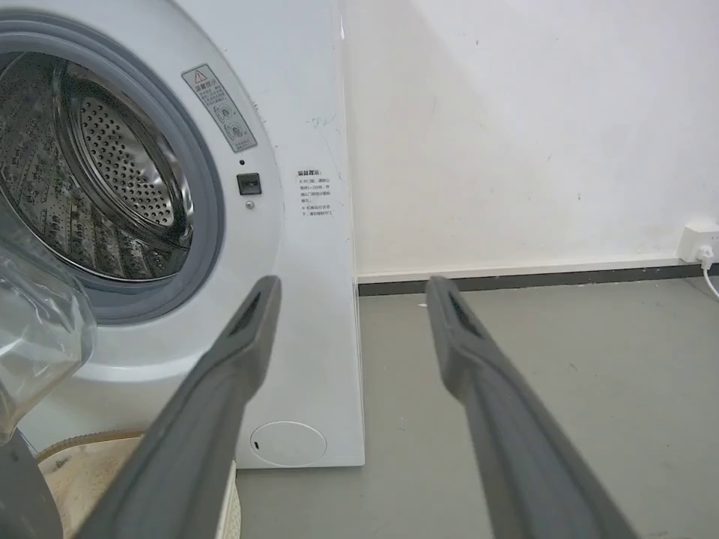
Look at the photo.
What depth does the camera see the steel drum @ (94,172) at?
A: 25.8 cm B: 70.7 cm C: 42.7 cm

B

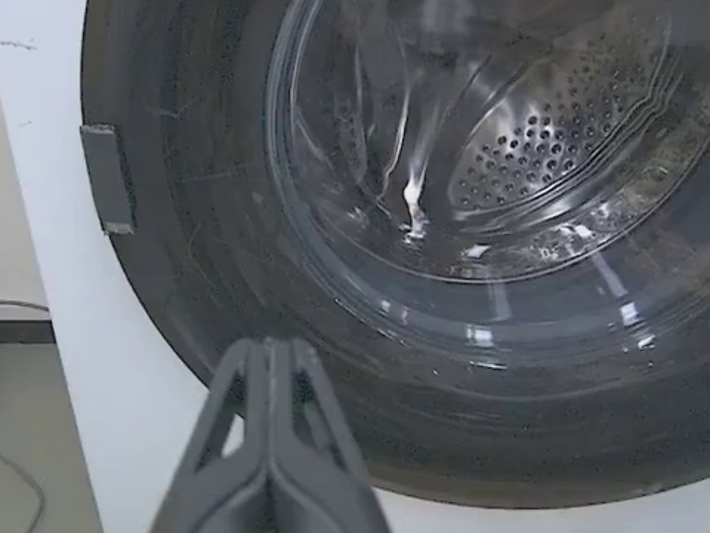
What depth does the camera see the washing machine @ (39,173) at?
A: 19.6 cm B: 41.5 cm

B

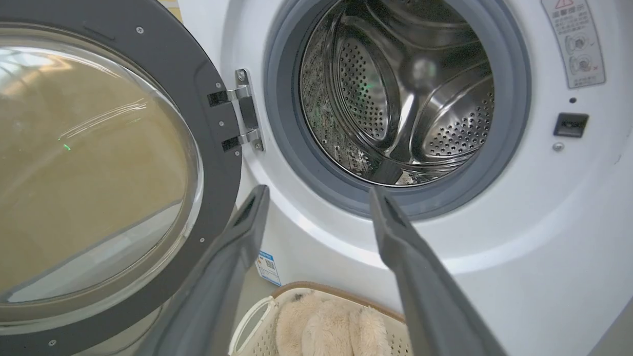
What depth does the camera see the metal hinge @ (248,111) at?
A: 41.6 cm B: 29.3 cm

A

